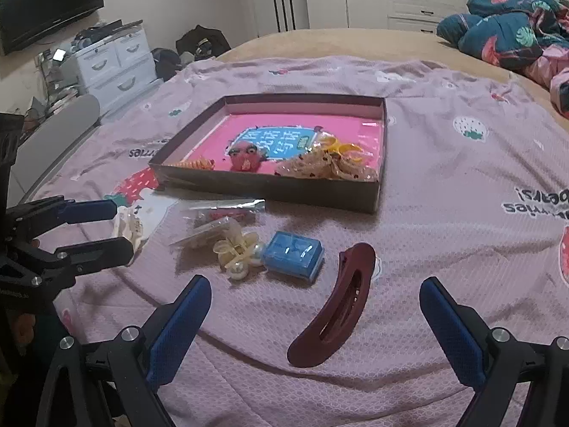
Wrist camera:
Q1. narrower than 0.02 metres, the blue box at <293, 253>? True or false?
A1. False.

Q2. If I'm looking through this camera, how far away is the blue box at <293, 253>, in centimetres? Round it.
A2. It's roughly 21 centimetres from the lens.

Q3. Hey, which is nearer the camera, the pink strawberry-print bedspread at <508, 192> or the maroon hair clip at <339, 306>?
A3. It's the maroon hair clip.

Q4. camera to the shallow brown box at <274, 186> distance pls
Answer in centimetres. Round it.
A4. About 27 centimetres.

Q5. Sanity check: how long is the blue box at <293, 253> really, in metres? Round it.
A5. Approximately 0.05 metres.

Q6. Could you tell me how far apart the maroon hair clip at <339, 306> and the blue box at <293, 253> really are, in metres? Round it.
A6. Somewhere around 0.06 metres.

